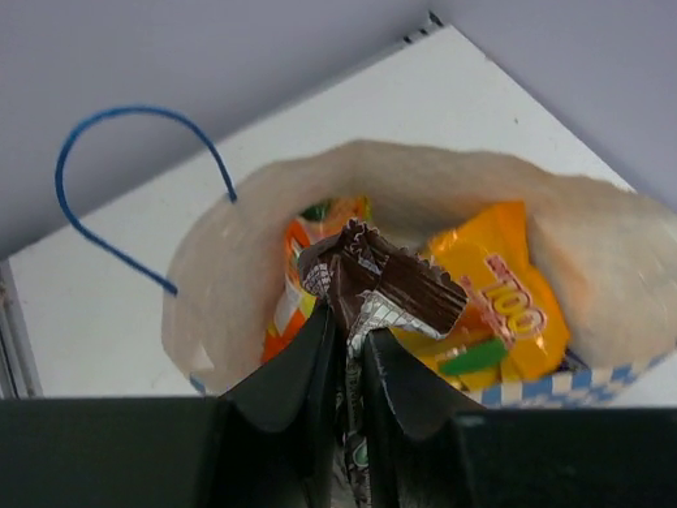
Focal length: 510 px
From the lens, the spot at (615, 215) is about 36.1 cm away.
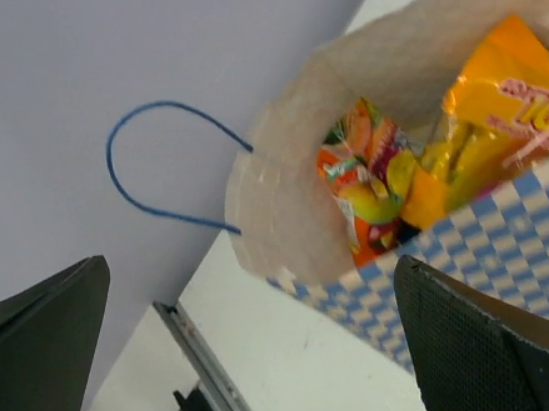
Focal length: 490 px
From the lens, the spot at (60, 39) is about 59.6 cm away.
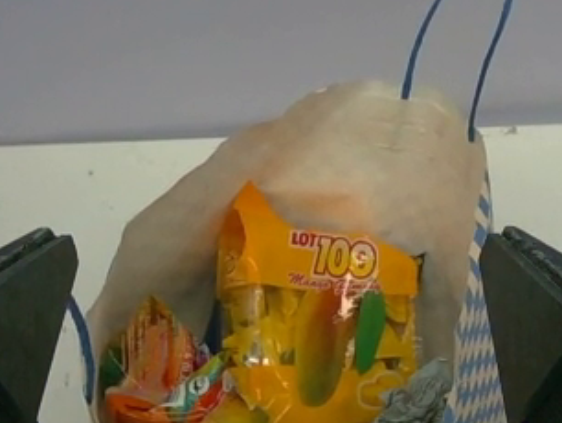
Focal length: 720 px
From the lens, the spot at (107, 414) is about 39.1 cm away.
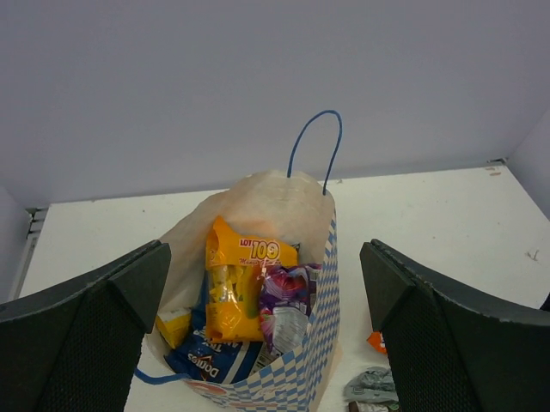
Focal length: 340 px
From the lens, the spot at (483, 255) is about 69.0 cm away.
